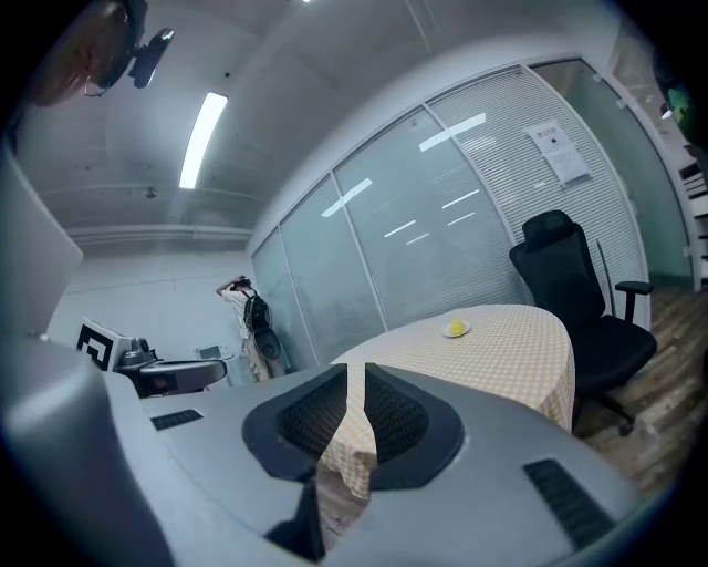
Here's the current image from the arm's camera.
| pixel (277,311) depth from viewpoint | 7.8 ft |
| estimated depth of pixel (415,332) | 2.8 ft |
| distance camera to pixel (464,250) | 3.3 ft |
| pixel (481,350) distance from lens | 1.4 ft |
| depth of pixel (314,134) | 5.3 ft |
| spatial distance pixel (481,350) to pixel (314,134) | 8.2 ft |
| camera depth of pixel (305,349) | 6.8 ft |
